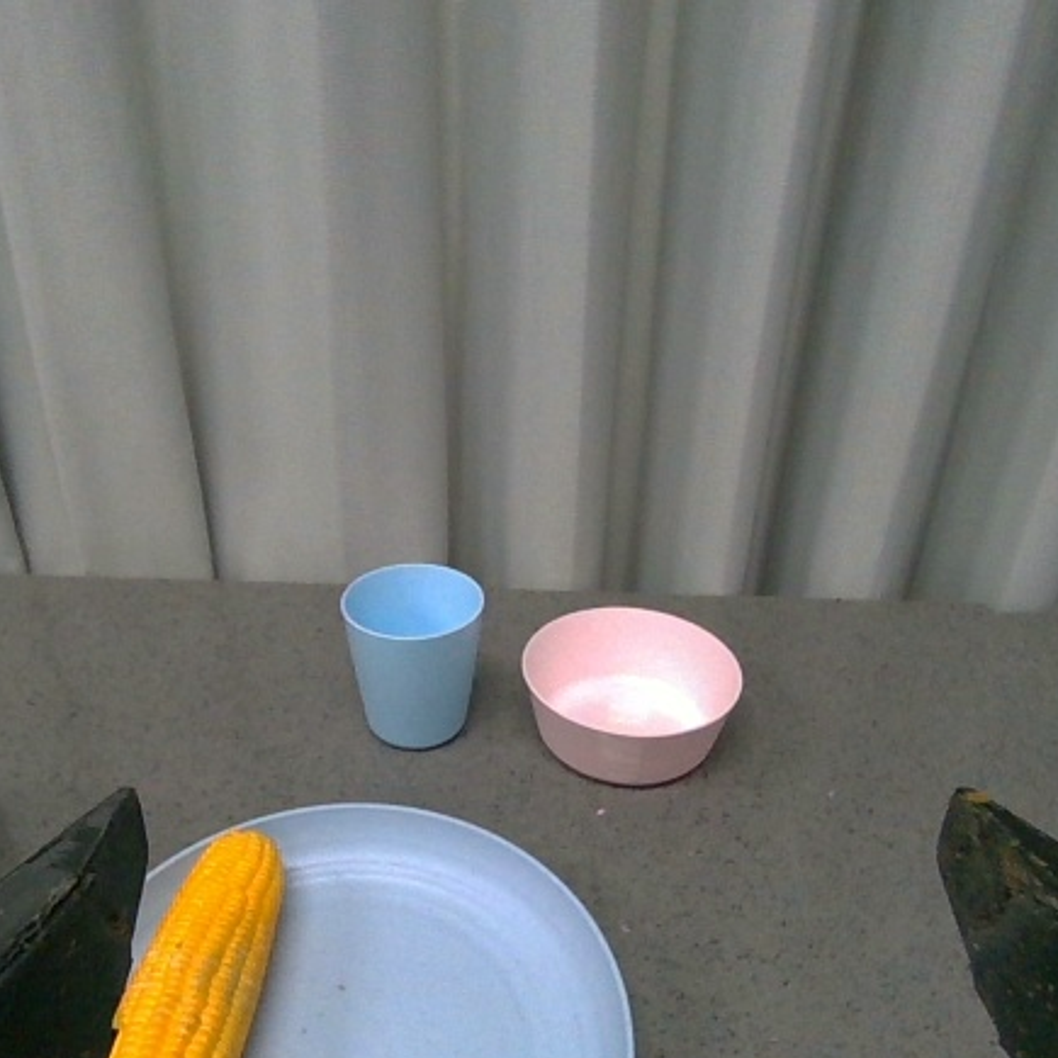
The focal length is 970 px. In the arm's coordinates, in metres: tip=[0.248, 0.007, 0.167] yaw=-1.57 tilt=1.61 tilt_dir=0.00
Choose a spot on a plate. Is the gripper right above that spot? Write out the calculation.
Plate: pixel (446, 998)
Spot straight below the gripper: below the image
Gap right in the image ≈ -0.015 m
Gap up in the image ≈ 0.196 m
Image right, in the arm's axes = (cos(yaw), sin(yaw)) = (cos(-1.57), sin(-1.57)) = (0.001, -1.000)
Image up, in the arm's axes = (-sin(yaw), cos(yaw)) = (1.000, 0.001)
Move = gap right × image right + gap up × image up = -0.015 × (0.001, -1.000) + 0.196 × (1.000, 0.001) = (0.196, 0.015) m
New position = tip + move = (0.248, 0.007) + (0.196, 0.015) = (0.444, 0.022) m
Length of the move = √(0.196² + 0.015²) = 0.197 m
Lined up (within 0.02 m)? 0.197 ≥ 0.02, so no
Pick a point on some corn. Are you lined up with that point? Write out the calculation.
Corn: pixel (188, 998)
Spot straight below the gripper: below the image
Gap right in the image ≈ -0.106 m
Gap up in the image ≈ 0.160 m
Image right, in the arm's axes = (cos(yaw), sin(yaw)) = (cos(-1.57), sin(-1.57)) = (0.001, -1.000)
Image up, in the arm's axes = (-sin(yaw), cos(yaw)) = (1.000, 0.001)
Move = gap right × image right + gap up × image up = -0.106 × (0.001, -1.000) + 0.160 × (1.000, 0.001) = (0.160, 0.106) m
New position = tip + move = (0.248, 0.007) + (0.160, 0.106) = (0.408, 0.113) m
Length of the move = √(0.160² + 0.106²) = 0.192 m
Lined up (within 0.02 m)? 0.192 ≥ 0.02, so no
